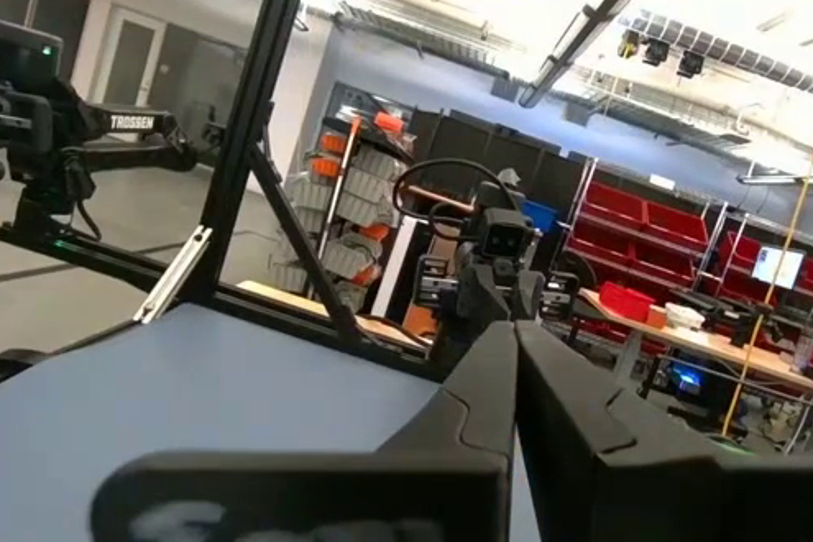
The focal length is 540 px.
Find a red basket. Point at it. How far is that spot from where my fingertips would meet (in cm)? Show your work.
Where the fingertips would meet: at (513, 338), depth ≈ 10.9 cm
Red basket: at (618, 298), depth ≈ 239.5 cm
Forward = object depth − fingertip depth = 239.5 − 10.9 = 228.6 cm
Right of the fingertips ≈ 69.1 cm
Down from the fingertips ≈ 20.9 cm
Total distance = √(forward² + right² + down²) = √(228.6² + 69.1² + 20.9²) = 239.7 cm
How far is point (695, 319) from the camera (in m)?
2.448
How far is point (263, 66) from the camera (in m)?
0.677
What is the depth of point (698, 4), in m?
3.311
